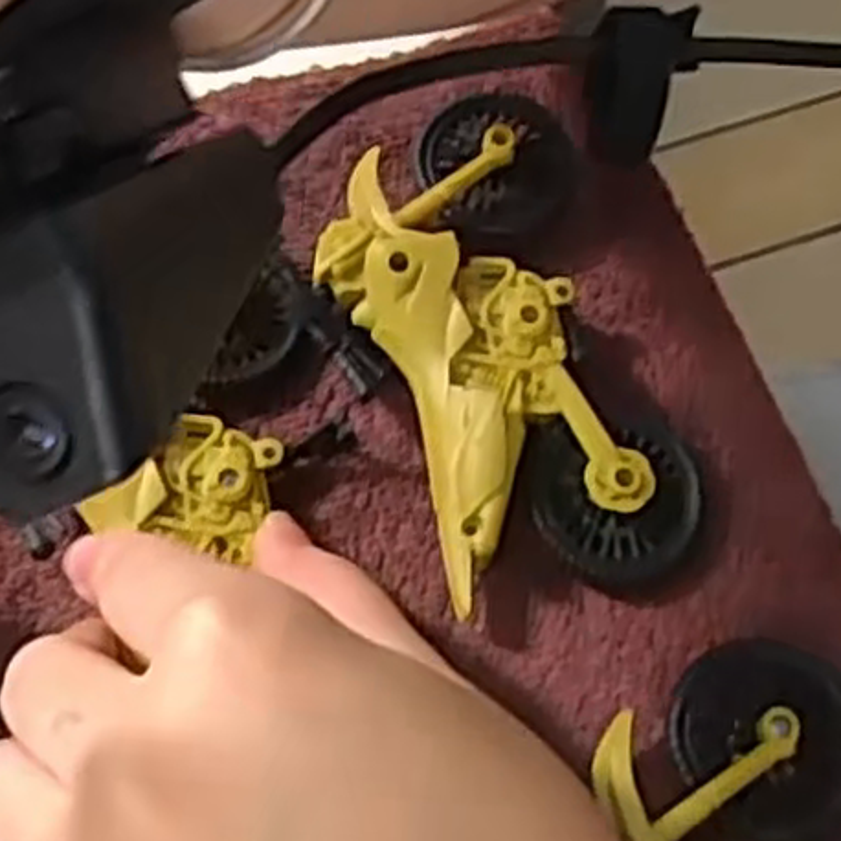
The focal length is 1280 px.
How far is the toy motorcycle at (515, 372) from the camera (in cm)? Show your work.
Opposite edges: (482, 127), (672, 572)
Real span ≈ 10.6 cm
Apparent span = √((672 - 482)² + (572 - 127)²) = 484 px
Distance from the camera = focal length · real span / apparent span = 1280 · 10.6 / 484 = 28.0 cm
